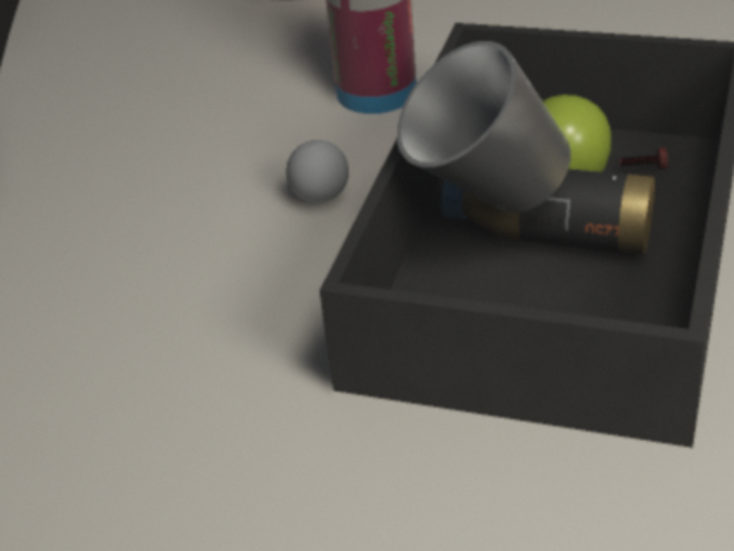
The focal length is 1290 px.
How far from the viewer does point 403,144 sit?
75.1 centimetres

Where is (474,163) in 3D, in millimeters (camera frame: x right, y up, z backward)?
(60, 63, -718)

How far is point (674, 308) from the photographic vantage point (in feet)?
2.50

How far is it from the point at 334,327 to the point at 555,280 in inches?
6.35

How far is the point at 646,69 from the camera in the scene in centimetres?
87.7

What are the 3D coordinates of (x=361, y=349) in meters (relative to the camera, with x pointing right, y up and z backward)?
(-0.003, -0.041, -0.707)

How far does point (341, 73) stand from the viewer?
95.3 cm

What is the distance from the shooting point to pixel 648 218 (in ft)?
2.60

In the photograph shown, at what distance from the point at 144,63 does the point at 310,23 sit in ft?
0.47

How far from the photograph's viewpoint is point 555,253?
811mm

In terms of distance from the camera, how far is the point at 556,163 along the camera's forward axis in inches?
29.62

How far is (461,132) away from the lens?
0.79m

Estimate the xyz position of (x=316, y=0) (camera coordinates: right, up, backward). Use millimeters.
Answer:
(-43, 238, -1113)

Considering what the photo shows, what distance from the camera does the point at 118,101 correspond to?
1009 mm
